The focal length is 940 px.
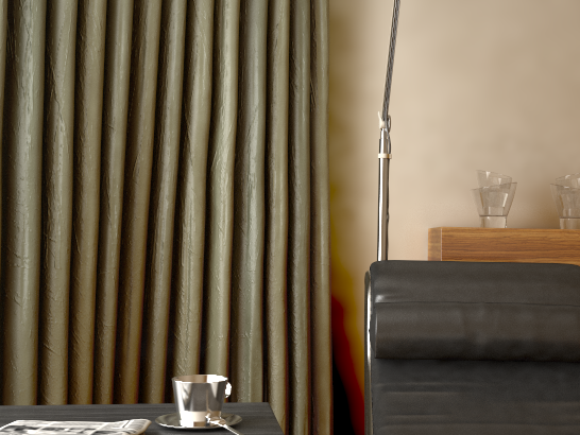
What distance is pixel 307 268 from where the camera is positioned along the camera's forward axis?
305 centimetres

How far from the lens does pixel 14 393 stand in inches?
94.3

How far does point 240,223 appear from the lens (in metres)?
2.96

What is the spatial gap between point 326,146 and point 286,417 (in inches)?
34.9

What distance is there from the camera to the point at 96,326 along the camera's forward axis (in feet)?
8.63

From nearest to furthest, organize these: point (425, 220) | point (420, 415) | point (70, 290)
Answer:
point (420, 415), point (70, 290), point (425, 220)

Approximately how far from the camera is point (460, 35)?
3.35 metres

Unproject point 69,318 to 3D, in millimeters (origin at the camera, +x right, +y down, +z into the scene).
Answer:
(-579, 267, 2559)

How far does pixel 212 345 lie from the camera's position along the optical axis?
2.88 m

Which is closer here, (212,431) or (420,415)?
(212,431)

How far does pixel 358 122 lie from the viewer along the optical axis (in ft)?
11.0

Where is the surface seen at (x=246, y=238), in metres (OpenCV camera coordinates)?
(-0.13, 0.06, 2.95)

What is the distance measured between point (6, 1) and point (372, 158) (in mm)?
1435

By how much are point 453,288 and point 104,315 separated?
0.96 m

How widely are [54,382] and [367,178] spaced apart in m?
1.36

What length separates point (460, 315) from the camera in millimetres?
2142

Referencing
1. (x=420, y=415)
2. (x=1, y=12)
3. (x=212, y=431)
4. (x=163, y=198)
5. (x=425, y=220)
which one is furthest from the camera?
(x=425, y=220)

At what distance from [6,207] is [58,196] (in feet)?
0.43

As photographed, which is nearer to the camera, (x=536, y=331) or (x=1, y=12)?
(x=536, y=331)

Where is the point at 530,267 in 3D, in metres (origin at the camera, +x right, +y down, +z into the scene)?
(0.62, 0.13, 2.37)

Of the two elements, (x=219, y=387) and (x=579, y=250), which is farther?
(x=579, y=250)

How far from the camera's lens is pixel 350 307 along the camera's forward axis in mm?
3347

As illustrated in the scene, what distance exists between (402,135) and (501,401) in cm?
145
